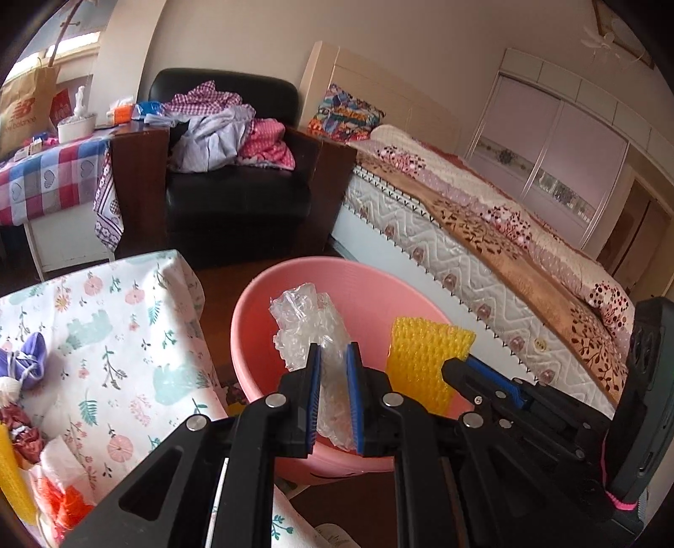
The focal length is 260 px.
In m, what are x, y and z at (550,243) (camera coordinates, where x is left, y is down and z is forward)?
(-0.855, -0.172, 0.760)

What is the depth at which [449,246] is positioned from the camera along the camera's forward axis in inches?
30.64

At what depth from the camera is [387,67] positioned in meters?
1.29

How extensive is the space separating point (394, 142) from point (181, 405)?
1.38 meters

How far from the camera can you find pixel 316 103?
48.32 inches

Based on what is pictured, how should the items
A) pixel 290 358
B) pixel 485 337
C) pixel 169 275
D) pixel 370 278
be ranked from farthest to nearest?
pixel 485 337
pixel 370 278
pixel 169 275
pixel 290 358

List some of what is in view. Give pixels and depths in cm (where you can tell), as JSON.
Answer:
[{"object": "bed", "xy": [484, 235], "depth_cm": 74.1}, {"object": "black armchair", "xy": [236, 197], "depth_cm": 79.6}, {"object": "floral cloth", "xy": [105, 329]}, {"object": "pink plastic basin", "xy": [252, 312], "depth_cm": 20.7}, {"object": "purple pouch", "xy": [25, 362]}, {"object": "foam net", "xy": [423, 358]}]

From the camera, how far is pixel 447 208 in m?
0.85

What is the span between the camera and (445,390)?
6.16 inches

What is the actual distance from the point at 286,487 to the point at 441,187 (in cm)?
112.4

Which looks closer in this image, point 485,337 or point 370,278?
point 370,278

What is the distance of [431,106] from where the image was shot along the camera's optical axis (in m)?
1.71

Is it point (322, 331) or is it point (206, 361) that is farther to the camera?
point (206, 361)

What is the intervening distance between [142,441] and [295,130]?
1.15 metres

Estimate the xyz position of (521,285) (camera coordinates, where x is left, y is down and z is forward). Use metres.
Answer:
(-0.536, -0.002, 0.611)

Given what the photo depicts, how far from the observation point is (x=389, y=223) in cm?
95.6

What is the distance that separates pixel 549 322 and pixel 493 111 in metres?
3.00

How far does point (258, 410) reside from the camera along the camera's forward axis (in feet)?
0.23
